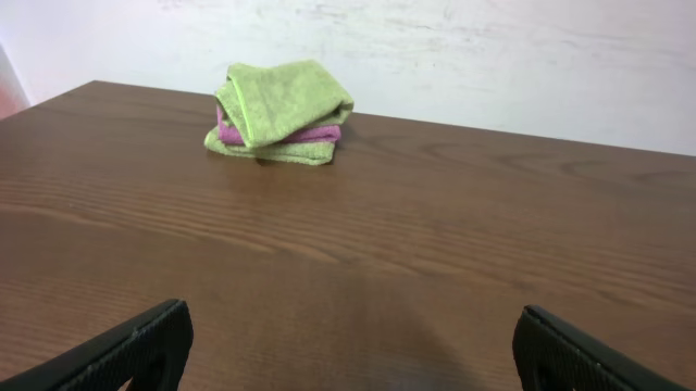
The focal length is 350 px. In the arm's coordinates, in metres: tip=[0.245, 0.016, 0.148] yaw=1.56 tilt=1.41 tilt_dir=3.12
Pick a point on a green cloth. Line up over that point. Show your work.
Green cloth: pixel (312, 153)
Going straight down, the gripper lands: below the picture
Error right in the picture ~ -0.039 m
Error up in the picture ~ 0.349 m
Picture right, in the arm's axes = (cos(yaw), sin(yaw)) = (cos(1.56), sin(1.56)) = (0.011, 1.000)
Picture up, in the arm's axes = (-sin(yaw), cos(yaw)) = (-1.000, 0.011)
Move = error right * picture right + error up * picture up = -0.039 * (0.011, 1.000) + 0.349 * (-1.000, 0.011) = (-0.349, -0.035) m
Goal = tip + move = (0.245, 0.016) + (-0.349, -0.035) = (-0.104, -0.019) m
Length of the move = sqrt((-0.349)**2 + (-0.035)**2) = 0.351 m
Lined up before the move (within 0.02 m)? 0.351 >= 0.02, so no
